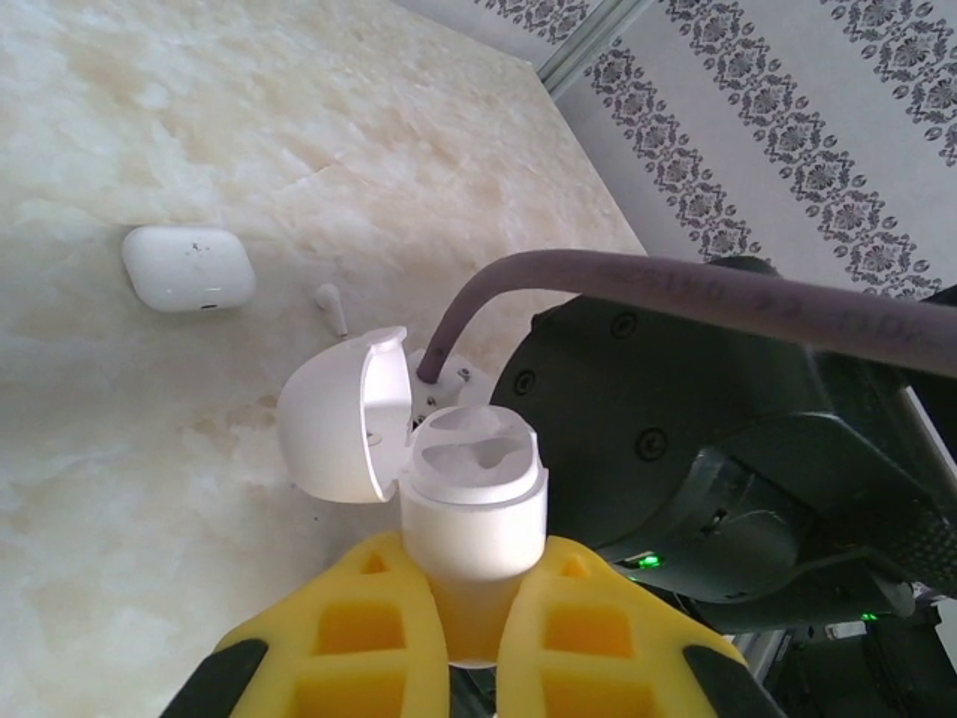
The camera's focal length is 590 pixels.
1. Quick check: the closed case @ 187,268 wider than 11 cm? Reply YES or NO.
NO
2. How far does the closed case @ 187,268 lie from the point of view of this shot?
27.9 cm
